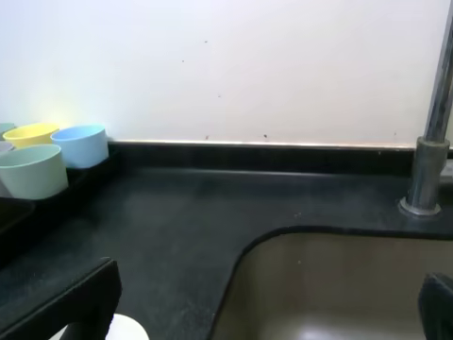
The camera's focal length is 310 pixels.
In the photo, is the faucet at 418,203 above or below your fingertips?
above

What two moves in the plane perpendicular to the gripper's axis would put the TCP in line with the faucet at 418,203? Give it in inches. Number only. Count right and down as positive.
7.2, 5.7

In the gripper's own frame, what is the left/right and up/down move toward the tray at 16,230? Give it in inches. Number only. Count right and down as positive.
-11.3, 5.8

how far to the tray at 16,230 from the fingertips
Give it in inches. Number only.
14.8

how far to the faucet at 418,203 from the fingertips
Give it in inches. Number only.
13.5

